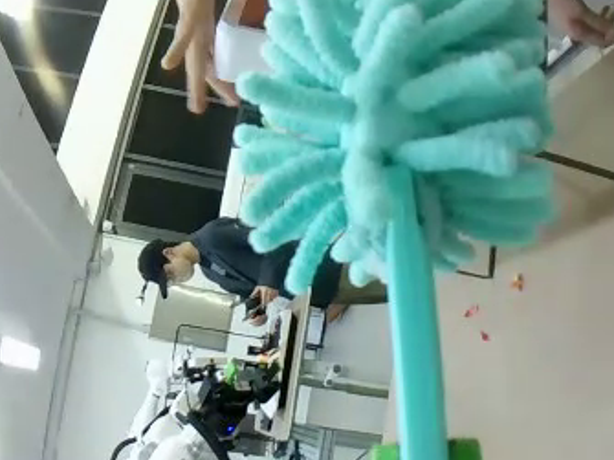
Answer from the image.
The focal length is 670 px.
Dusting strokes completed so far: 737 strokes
Input: The teal fluffy duster seen at (x=398, y=65) vs pixel (x=112, y=273): is the first one farther from the camera? Reply YES or NO.
Output: NO
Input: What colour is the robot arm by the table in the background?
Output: The robot arm is mostly white.
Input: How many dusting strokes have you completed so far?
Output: I have completed 737 dusting strokes so far.
Input: Please estimate how far pixel (x=145, y=167) lies from pixel (x=470, y=206).
Output: 20.8 ft
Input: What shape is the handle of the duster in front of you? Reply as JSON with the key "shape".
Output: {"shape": "long and straight"}
Input: How much distance separates the camera from pixel (x=149, y=109)?
Output: 20.7 ft
Input: Compare pixel (x=184, y=123) with pixel (x=576, y=429): which one is closer to the camera?
Output: pixel (x=576, y=429)
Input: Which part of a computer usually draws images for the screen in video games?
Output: The graphics card (GPU)
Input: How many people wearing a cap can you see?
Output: Just one
